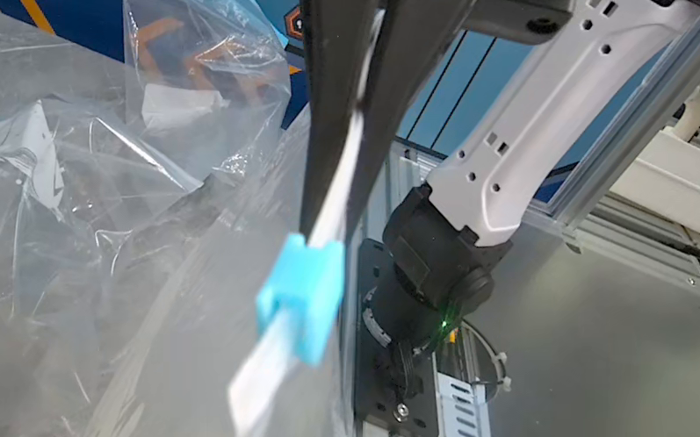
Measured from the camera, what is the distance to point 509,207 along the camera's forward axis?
18.56 inches

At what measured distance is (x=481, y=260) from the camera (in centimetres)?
48.3

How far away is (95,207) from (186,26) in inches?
7.96

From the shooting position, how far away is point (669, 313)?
32.33 inches

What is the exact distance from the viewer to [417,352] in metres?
0.56

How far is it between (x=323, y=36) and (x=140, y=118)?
1.851ft

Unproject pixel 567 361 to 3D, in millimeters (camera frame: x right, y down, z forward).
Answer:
(208, 129, 670)

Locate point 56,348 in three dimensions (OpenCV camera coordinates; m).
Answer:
(-0.218, 0.091, 0.416)

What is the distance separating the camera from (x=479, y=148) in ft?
1.52

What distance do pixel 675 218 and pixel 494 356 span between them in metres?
0.52

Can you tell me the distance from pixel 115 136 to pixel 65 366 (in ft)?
0.86

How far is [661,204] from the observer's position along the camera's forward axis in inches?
38.68

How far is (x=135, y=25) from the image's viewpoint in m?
0.57

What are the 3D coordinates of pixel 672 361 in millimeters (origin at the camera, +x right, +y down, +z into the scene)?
(338, 139, 750)

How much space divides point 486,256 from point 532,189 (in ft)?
0.19

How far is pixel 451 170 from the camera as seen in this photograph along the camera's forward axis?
0.48 meters

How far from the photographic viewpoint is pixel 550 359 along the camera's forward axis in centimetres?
66.1
